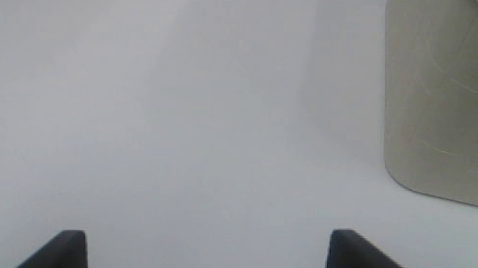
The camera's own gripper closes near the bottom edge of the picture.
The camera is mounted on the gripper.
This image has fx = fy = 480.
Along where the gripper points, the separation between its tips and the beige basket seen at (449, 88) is 227mm.
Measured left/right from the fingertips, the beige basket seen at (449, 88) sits 174mm to the right.
